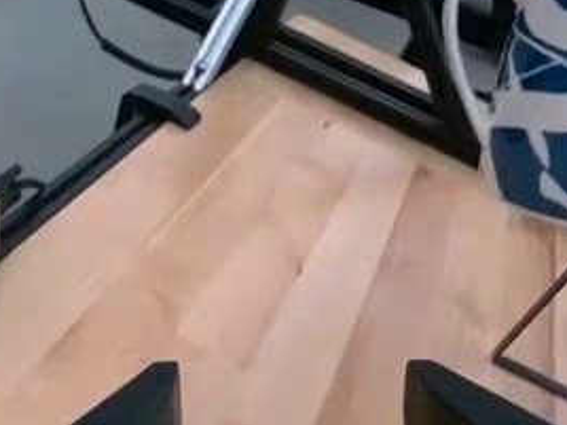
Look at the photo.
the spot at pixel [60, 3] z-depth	2515 millimetres
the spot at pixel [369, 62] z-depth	771 millimetres
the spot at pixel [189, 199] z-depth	481 millimetres
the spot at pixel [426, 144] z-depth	685 millimetres
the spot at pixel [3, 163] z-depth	1693 millimetres
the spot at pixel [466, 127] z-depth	667 millimetres
